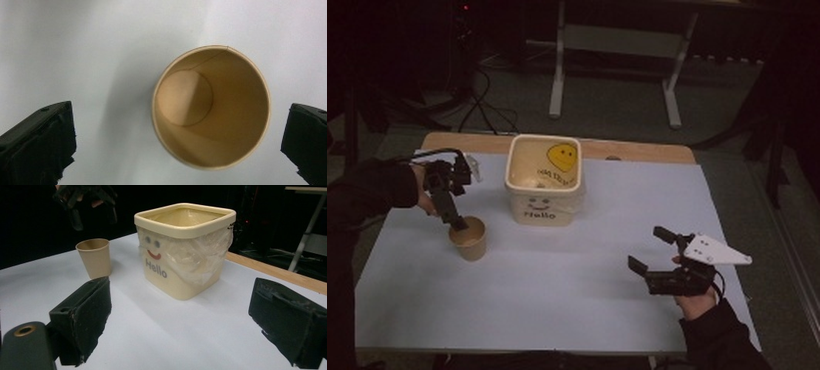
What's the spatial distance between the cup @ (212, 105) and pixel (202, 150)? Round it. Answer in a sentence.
Measured point to point, the cup @ (212, 105) and pixel (202, 150) are 6 cm apart.
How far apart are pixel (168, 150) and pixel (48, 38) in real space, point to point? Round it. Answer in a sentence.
Between pixel (168, 150) and pixel (48, 38), the distance is 15 cm.
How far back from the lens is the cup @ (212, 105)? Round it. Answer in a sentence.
The depth of the cup @ (212, 105) is 20 cm.
